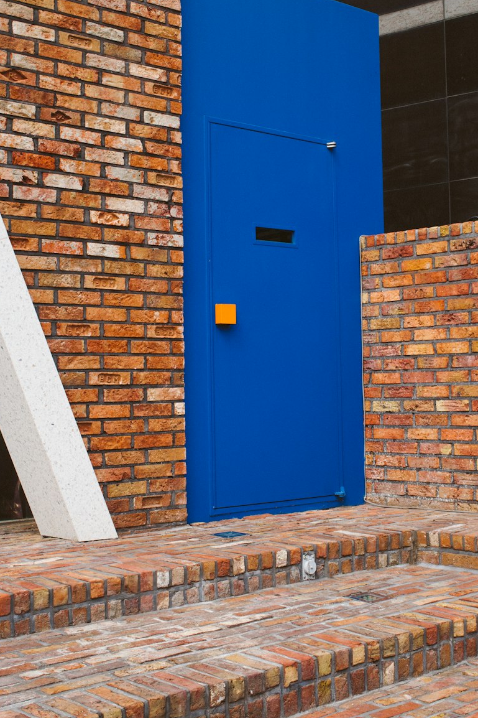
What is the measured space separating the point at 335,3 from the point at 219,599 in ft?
14.7

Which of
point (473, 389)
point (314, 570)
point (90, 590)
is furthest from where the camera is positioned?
point (473, 389)

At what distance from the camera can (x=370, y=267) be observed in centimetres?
636

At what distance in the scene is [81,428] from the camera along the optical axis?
479cm

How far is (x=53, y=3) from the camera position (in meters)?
4.76

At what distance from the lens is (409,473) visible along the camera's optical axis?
6.02 metres

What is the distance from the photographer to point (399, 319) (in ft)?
20.1

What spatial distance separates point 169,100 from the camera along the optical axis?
5253 millimetres

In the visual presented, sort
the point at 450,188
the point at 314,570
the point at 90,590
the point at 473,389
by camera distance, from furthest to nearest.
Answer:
1. the point at 450,188
2. the point at 473,389
3. the point at 314,570
4. the point at 90,590

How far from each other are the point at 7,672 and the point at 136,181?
2.92 meters

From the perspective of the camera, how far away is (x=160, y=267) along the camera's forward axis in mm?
5175

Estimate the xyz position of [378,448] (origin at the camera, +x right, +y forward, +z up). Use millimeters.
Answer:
(956, 6238, -613)

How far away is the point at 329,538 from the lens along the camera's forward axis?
4434 millimetres

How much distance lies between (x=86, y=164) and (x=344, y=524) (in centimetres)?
240

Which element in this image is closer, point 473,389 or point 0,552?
point 0,552

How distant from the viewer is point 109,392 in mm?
4910

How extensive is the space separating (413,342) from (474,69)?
5879mm

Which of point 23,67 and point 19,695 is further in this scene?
point 23,67

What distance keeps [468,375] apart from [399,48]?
6.89 meters

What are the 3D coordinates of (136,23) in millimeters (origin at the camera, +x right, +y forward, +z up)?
(-579, 5112, 1888)

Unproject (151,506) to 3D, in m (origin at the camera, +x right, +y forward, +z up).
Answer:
(-0.48, 5.07, -0.81)

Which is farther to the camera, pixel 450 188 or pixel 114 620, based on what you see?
pixel 450 188

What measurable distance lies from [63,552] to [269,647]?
1.40 meters
